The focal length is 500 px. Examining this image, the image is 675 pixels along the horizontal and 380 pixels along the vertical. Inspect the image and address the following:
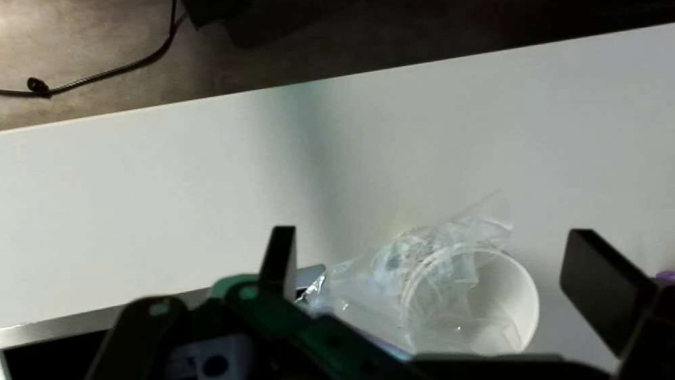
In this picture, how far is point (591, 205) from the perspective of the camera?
44.8 centimetres

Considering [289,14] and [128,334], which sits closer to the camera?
[128,334]

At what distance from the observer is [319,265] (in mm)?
427

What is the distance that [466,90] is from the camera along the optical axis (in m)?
0.420

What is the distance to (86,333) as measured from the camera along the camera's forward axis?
0.409 m

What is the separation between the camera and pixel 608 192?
1.470 ft

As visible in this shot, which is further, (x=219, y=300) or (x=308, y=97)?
(x=308, y=97)

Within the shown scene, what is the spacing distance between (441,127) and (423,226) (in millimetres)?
86

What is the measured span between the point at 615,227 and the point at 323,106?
0.286 m

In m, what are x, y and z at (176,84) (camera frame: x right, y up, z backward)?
(-0.400, 0.263, -1.234)

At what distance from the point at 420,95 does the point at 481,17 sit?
1.003m

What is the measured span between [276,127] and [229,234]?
3.82 inches

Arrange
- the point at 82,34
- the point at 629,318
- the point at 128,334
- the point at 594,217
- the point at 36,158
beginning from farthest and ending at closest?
the point at 82,34 → the point at 594,217 → the point at 36,158 → the point at 629,318 → the point at 128,334

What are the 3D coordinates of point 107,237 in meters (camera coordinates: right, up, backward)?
(-0.187, -0.039, -0.403)

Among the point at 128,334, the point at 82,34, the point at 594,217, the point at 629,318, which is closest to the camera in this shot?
the point at 128,334

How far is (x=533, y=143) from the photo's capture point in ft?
1.421

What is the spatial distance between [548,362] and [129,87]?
4.229 ft

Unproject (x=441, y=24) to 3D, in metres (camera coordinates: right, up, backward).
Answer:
(0.268, 0.428, -1.287)

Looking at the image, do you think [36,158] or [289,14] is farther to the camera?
[289,14]

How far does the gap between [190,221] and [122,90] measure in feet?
3.123

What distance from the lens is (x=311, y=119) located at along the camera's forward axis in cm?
40.8

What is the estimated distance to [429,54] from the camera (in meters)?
1.294

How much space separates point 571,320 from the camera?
1.518 ft
